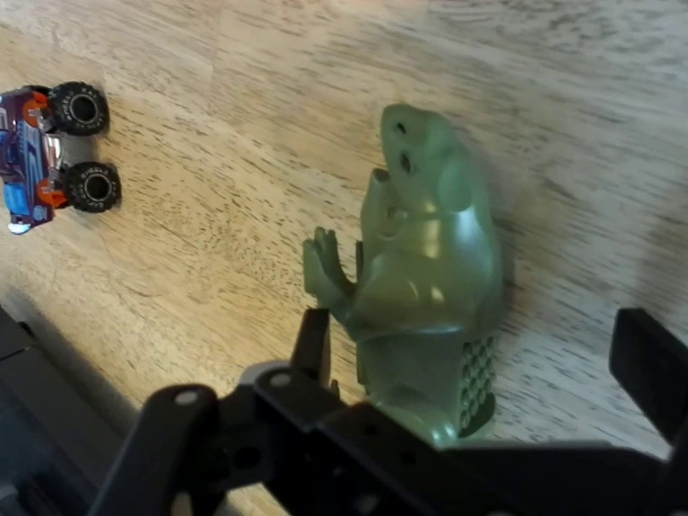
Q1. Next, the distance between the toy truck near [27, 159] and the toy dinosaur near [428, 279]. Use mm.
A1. 229 mm.

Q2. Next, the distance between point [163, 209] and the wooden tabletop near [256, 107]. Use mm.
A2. 88 mm.

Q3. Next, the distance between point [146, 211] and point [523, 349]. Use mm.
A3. 212 mm.

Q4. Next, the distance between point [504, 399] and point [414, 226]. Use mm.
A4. 80 mm.

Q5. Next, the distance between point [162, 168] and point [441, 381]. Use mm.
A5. 190 mm.

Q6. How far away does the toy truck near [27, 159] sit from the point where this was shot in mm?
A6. 275 mm.

